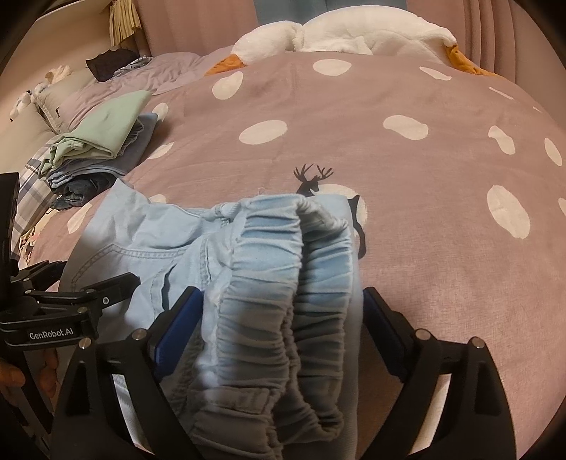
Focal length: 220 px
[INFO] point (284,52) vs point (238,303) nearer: point (238,303)
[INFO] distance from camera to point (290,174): 0.20 m
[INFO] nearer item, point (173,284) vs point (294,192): point (173,284)
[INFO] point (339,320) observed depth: 0.08 m
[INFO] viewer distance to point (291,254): 0.08 m
